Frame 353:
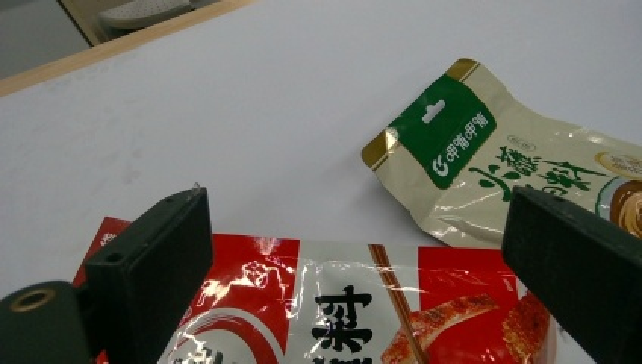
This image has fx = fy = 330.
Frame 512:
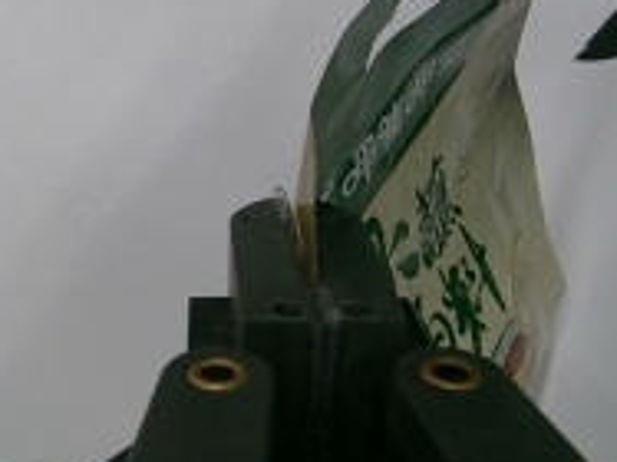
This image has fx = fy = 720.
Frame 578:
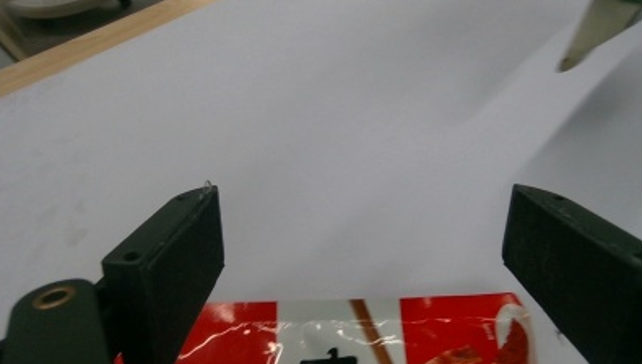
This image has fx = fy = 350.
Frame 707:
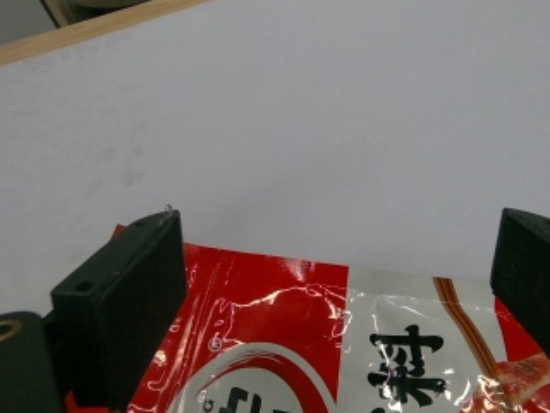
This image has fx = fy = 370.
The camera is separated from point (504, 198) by 183 millimeters.
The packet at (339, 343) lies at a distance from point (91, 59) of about 293 millimeters.
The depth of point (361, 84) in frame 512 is 119 millimeters.
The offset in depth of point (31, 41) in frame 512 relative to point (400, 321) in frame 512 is 275 millimeters.
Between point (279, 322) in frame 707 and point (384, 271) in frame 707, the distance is 48 millimeters.
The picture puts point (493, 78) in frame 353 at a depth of 222 millimeters.
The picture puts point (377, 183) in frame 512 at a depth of 132 millimeters.
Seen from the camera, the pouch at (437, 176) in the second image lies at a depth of 158 millimeters.
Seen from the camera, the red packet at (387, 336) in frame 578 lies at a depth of 153 millimeters.
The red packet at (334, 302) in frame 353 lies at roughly 148 millimeters from the camera.
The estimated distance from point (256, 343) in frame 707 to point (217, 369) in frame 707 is 17 millimeters.
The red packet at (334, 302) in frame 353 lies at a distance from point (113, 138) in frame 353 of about 214 millimeters.
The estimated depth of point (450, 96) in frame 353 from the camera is 206 millimeters.
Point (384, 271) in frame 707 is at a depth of 153 millimeters.
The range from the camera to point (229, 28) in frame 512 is 357 millimeters.
